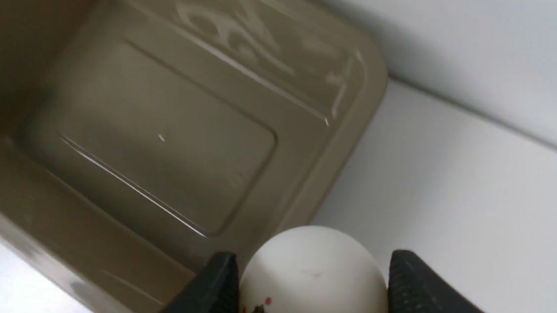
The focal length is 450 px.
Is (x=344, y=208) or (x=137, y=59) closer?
(x=344, y=208)

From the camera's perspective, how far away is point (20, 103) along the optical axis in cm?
39.6

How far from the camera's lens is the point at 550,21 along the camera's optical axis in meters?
0.241

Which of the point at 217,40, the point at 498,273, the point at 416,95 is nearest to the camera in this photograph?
the point at 498,273

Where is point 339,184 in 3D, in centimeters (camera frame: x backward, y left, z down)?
(-34.4, -4.7, 2.2)

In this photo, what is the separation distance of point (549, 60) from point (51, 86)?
37.9 centimetres

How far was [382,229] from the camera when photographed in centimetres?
33.3

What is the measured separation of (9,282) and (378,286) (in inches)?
14.25

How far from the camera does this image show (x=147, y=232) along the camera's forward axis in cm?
35.7

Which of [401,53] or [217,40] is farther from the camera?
[217,40]

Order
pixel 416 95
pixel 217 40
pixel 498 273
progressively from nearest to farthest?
pixel 498 273, pixel 416 95, pixel 217 40

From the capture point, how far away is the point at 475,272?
0.317 meters

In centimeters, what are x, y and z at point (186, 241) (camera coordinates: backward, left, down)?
(-35.1, 7.1, 6.6)

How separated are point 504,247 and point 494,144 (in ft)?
0.252

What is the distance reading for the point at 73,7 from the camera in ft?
1.312

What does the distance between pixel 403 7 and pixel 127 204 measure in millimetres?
254

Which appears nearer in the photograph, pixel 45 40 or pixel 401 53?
pixel 401 53

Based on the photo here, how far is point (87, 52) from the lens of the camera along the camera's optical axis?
1.291 ft

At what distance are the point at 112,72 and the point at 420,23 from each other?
250 mm

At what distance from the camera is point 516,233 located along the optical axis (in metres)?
0.318

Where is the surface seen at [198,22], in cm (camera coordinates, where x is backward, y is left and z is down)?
(-37.8, 6.6, -11.1)

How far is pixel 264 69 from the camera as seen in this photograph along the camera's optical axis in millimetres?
365

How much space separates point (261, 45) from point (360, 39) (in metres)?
0.109
